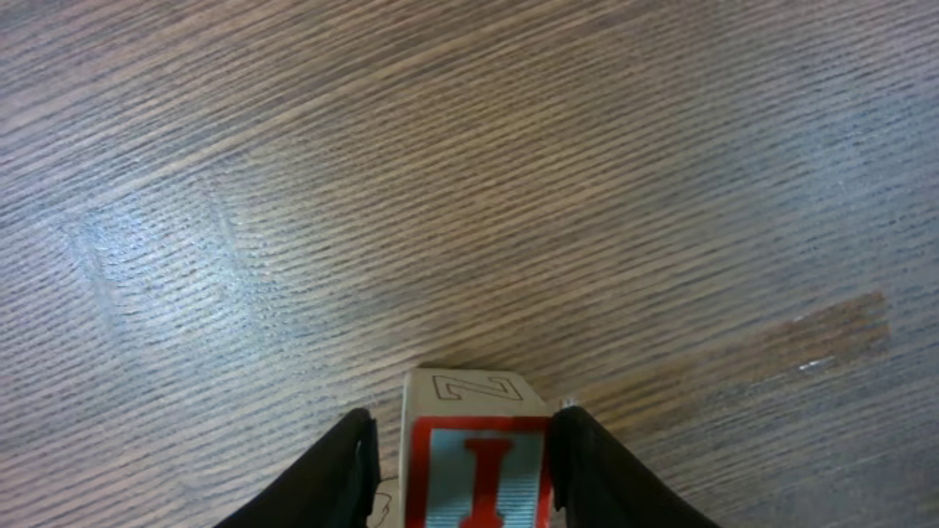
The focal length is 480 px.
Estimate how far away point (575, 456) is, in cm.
8.0
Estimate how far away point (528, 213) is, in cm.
12.3
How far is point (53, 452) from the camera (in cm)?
12.6
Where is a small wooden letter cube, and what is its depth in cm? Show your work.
Pixel: (474, 417)
Opposite edges: (401, 448), (545, 448)
Size in the image = 545 − 401 = 144 px
True size ≈ 2.6 cm
Depth = focal length × true size / size in the image = 480 × 2.6 / 144 = 8.7 cm
